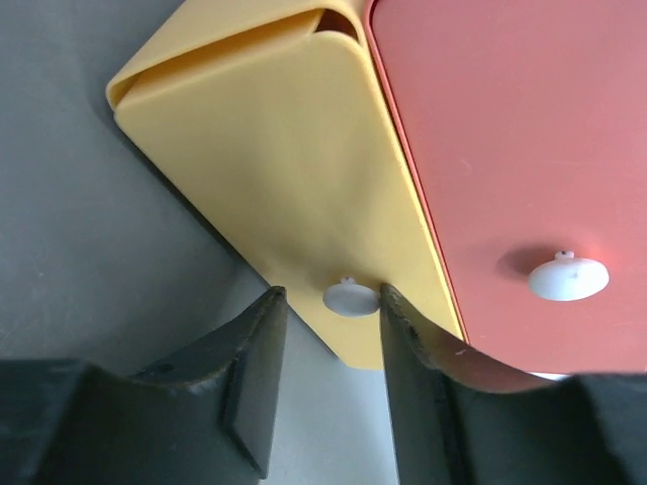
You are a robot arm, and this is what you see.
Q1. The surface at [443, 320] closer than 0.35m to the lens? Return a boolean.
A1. True

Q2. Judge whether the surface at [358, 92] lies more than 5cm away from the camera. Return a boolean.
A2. True

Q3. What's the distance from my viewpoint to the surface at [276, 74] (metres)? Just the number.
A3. 0.079

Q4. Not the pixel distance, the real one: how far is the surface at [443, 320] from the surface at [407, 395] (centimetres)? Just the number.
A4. 7.6

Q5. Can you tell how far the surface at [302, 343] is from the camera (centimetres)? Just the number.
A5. 19.2

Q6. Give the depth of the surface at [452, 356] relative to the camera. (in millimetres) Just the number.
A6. 81

